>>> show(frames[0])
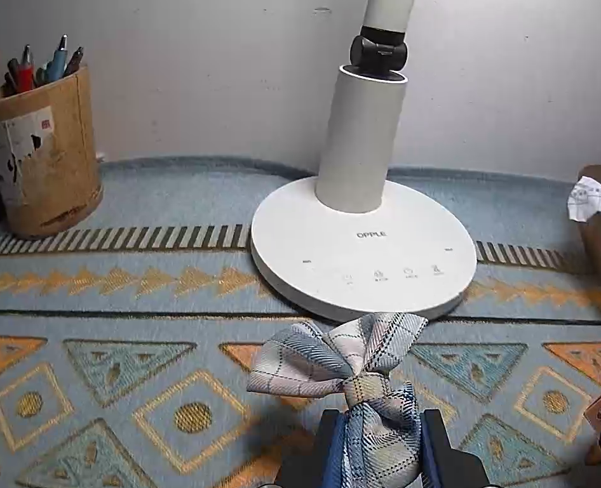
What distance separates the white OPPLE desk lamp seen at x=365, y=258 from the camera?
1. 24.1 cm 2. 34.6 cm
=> 1
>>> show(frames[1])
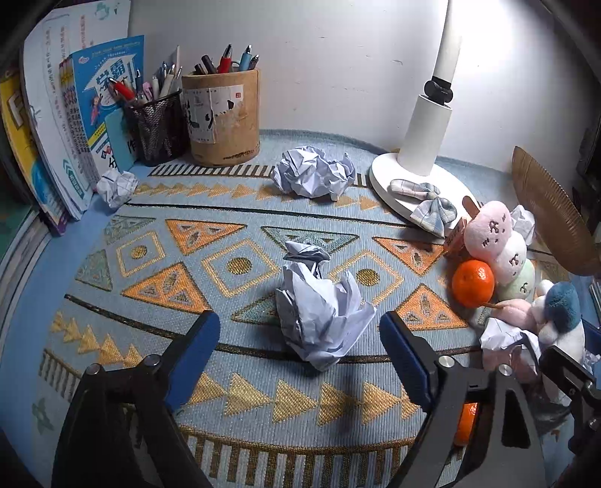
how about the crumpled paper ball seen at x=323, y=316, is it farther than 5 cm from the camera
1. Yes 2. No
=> 1
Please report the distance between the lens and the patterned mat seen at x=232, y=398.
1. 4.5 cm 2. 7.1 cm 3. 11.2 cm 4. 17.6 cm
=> 3
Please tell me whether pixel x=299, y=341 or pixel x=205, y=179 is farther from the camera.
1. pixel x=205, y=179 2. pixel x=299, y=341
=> 1
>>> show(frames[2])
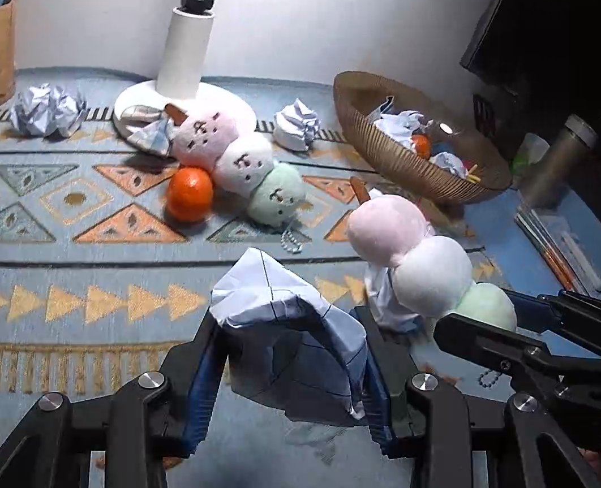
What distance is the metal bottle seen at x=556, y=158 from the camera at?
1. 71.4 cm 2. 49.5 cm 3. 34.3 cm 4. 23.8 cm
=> 2
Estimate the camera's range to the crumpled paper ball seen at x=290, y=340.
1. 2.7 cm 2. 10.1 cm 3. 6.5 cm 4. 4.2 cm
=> 2
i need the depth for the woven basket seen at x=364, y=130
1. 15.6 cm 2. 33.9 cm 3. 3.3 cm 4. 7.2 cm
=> 2
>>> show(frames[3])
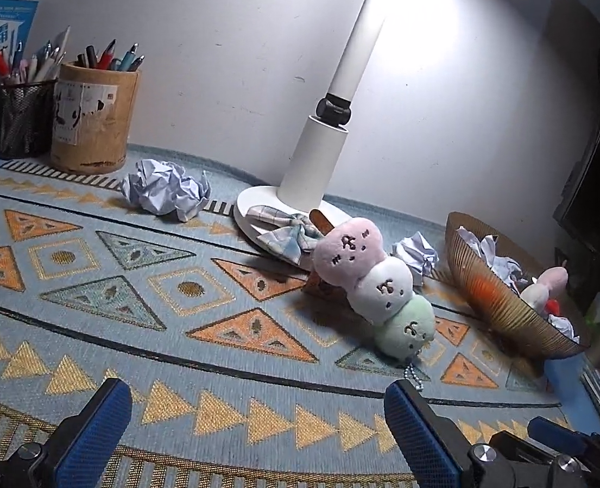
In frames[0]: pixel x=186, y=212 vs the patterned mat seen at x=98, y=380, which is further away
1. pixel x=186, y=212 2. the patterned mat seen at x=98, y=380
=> 1
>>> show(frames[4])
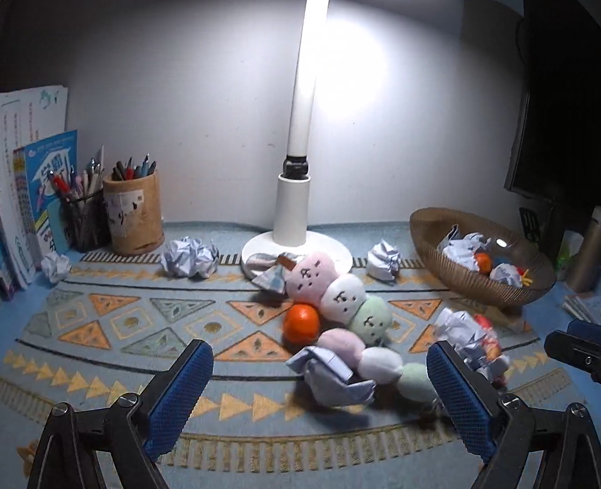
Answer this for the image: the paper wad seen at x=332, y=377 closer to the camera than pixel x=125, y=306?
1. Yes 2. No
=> 1
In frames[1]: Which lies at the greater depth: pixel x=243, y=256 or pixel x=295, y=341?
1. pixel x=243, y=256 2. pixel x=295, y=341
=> 1
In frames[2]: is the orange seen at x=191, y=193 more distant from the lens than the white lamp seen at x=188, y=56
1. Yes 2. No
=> 2
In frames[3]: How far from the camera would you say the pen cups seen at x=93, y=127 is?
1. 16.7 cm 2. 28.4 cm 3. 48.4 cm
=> 2
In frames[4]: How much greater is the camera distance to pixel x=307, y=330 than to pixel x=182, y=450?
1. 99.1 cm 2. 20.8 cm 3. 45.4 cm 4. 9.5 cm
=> 4
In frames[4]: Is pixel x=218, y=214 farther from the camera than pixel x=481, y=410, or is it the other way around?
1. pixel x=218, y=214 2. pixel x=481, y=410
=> 1
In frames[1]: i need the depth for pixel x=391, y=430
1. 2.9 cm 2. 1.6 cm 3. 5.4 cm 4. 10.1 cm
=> 4
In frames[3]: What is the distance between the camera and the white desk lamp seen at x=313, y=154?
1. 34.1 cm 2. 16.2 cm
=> 1
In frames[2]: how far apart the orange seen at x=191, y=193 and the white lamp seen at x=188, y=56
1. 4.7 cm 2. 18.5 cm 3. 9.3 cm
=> 2
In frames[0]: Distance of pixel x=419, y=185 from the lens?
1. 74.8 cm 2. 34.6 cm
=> 2
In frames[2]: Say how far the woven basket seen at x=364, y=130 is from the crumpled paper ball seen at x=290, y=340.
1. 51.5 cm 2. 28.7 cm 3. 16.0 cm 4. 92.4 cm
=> 2
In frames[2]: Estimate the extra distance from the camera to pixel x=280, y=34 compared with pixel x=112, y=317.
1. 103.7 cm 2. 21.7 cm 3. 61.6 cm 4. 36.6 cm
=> 2
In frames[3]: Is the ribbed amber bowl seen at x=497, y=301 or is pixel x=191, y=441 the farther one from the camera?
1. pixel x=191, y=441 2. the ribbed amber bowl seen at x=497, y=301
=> 2
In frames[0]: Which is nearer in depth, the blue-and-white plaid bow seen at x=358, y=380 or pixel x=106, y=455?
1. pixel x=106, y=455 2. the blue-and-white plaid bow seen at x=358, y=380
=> 2
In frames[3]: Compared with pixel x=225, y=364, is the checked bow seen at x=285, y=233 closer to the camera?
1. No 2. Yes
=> 1
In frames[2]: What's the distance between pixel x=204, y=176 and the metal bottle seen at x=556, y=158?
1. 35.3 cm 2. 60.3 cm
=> 2
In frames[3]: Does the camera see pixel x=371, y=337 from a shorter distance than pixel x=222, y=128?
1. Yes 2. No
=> 1
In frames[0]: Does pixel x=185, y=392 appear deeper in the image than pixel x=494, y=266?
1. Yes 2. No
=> 2
